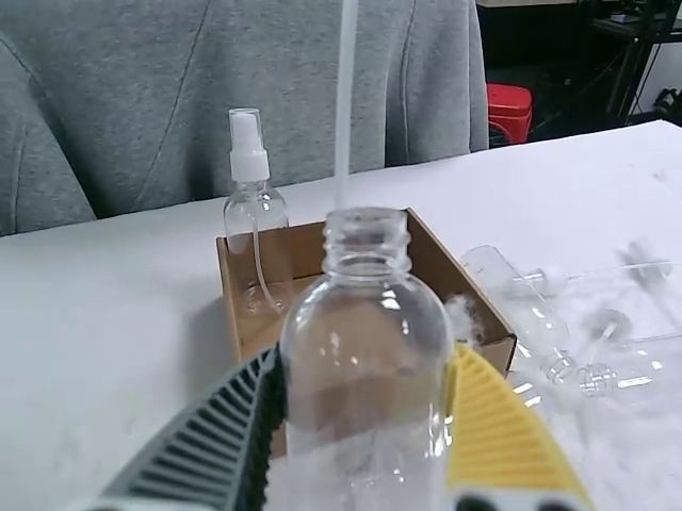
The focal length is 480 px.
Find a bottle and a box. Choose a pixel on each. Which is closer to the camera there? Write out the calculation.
Bottle: pixel (368, 345), depth ≈ 10.5 cm
Box: pixel (252, 334), depth ≈ 36.3 cm
Depths: 10.5 < 36.3
Answer: bottle
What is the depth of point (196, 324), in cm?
38.0
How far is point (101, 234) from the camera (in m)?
0.493
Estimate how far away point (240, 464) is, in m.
0.085
